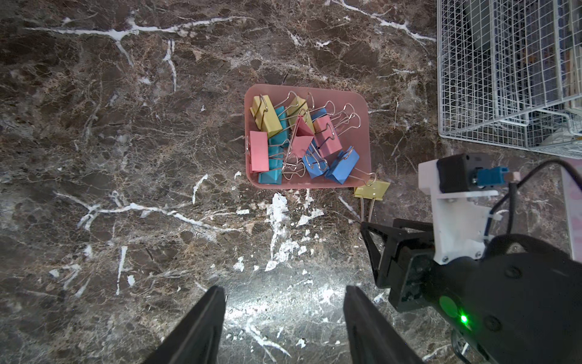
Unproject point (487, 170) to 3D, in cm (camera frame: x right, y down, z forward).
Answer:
(17.4, -0.8, 17.4)

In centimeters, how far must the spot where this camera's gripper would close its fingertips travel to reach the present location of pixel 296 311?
24.3

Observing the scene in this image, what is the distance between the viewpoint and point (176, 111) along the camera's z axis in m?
0.286

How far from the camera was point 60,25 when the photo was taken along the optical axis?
0.264 metres

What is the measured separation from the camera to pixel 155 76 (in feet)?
0.932

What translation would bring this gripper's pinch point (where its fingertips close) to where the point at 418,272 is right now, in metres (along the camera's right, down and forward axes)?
(0.126, 0.030, 0.096)

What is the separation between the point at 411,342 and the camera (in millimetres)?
338

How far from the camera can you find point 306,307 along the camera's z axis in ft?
0.998

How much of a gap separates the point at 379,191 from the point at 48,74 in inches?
18.92

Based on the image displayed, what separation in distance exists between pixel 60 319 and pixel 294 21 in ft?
1.642

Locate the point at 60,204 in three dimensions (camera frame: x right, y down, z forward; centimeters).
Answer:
(-27.5, 2.6, 25.0)

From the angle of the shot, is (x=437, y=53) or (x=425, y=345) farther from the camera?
(x=437, y=53)

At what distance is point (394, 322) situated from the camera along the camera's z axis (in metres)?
0.334

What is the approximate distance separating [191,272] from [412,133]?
0.417m

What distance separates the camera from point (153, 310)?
26.2 centimetres

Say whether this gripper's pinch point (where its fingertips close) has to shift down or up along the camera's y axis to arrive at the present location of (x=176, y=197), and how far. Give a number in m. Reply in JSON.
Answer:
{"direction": "up", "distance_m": 0.029}

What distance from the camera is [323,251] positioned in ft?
1.038

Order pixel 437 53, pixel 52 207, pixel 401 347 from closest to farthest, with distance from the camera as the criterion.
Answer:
pixel 401 347
pixel 52 207
pixel 437 53

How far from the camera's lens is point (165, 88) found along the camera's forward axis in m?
0.286

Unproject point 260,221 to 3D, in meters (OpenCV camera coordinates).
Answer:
(-0.035, 0.055, 0.299)

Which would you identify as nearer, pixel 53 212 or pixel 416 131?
pixel 53 212

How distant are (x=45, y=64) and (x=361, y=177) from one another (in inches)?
17.70

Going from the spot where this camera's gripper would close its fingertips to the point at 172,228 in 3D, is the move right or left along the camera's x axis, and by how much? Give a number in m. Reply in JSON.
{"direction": "left", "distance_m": 0.150}

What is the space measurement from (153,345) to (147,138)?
9.88 inches

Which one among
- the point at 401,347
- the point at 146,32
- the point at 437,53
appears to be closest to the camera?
the point at 401,347

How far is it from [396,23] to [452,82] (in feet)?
0.499

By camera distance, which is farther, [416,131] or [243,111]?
[416,131]
